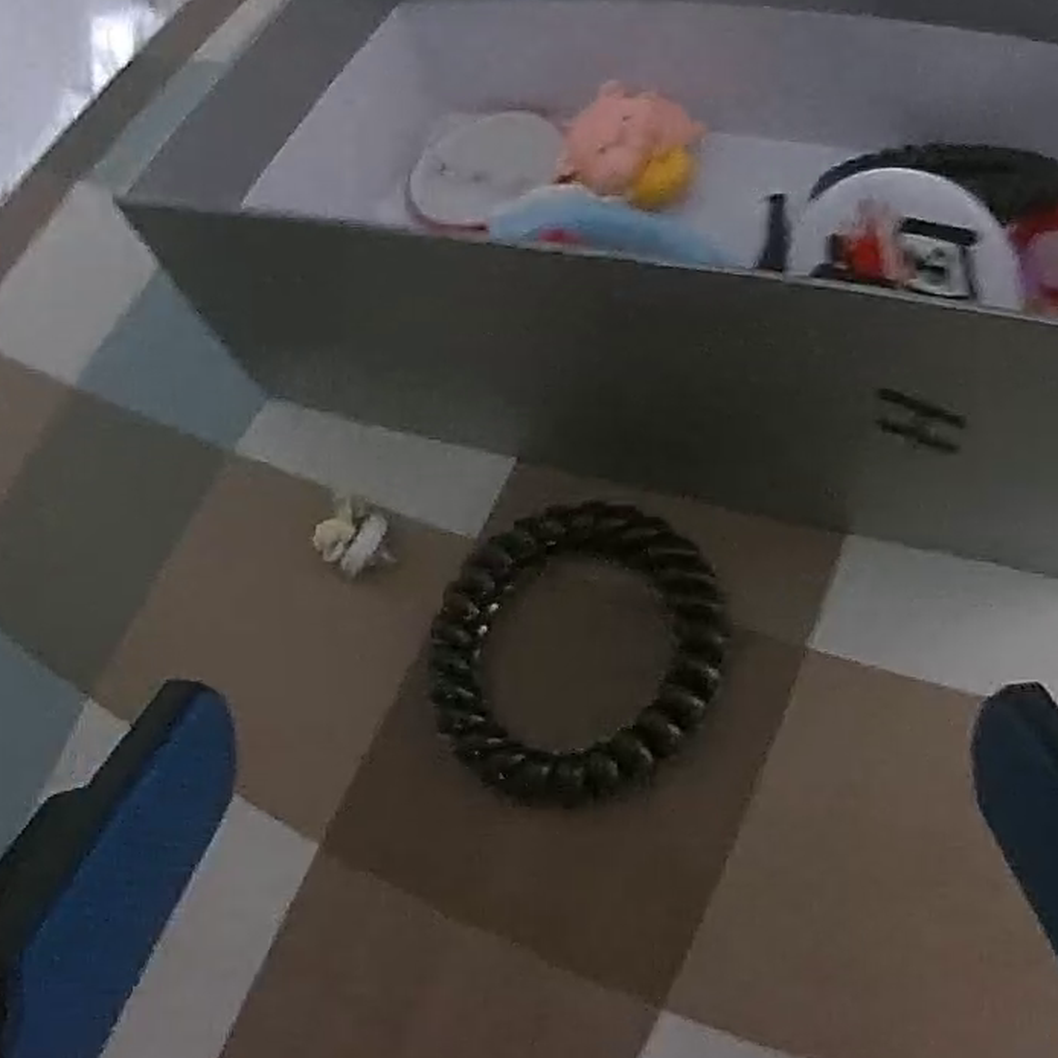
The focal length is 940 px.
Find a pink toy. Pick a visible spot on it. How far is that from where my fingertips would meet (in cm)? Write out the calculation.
Where the fingertips would meet: at (620, 682), depth ≈ 12.9 cm
Pink toy: at (625, 145), depth ≈ 19.2 cm
Ahead = object depth - fingertip depth = 19.2 - 12.9 = 6.3 cm
Right of the fingertips ≈ 0.2 cm
Down from the fingertips ≈ -9.5 cm
Straight-line distance = √(ahead² + right² + down²) = √(6.3² + 0.2² + (-9.5)²) = 11.4 cm
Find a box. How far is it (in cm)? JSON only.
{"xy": [921, 419], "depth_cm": 12.2}
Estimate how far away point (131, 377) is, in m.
0.21
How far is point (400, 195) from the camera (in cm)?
22.5
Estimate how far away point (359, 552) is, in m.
0.17
